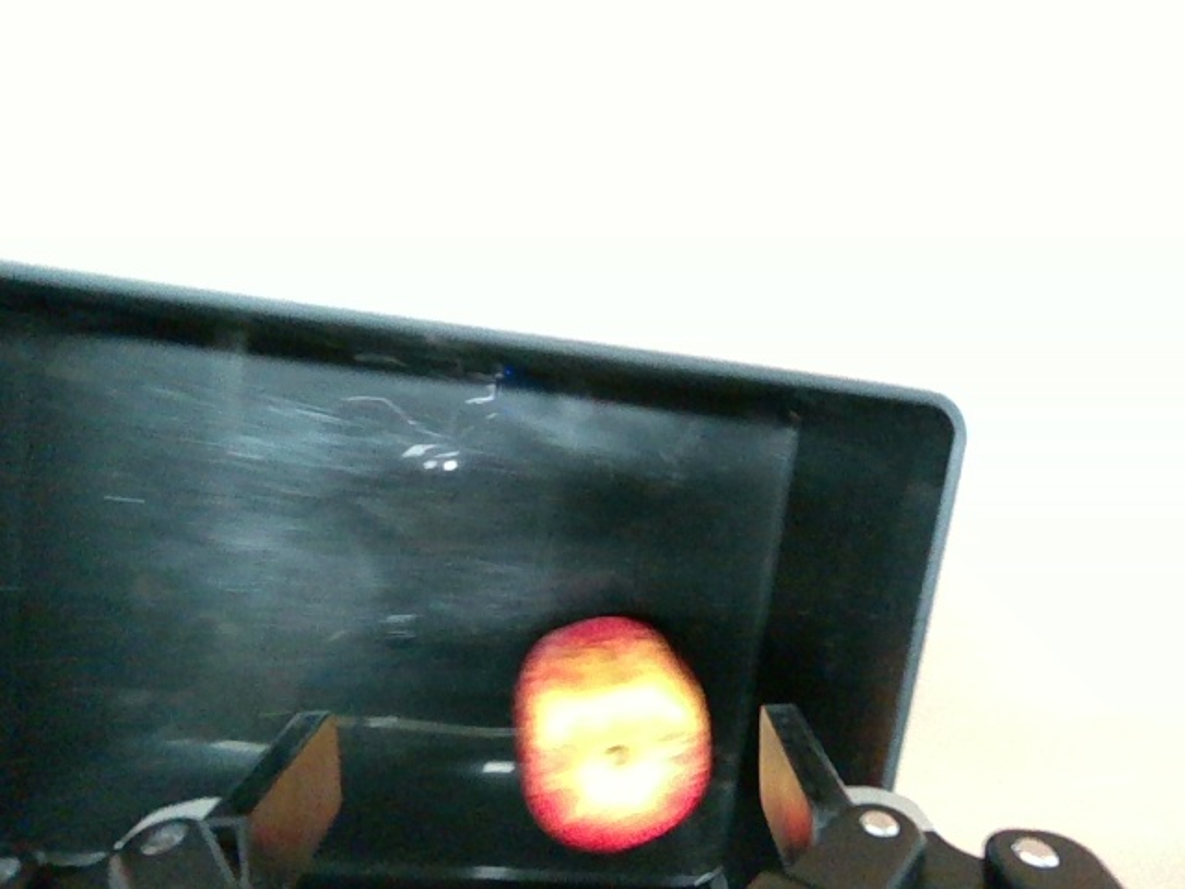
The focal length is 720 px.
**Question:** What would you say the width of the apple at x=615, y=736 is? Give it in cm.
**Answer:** 6.7 cm

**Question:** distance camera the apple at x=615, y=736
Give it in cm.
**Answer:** 23.5 cm

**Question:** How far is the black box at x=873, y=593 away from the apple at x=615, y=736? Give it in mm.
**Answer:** 95 mm

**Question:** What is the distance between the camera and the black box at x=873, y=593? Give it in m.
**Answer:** 0.228 m

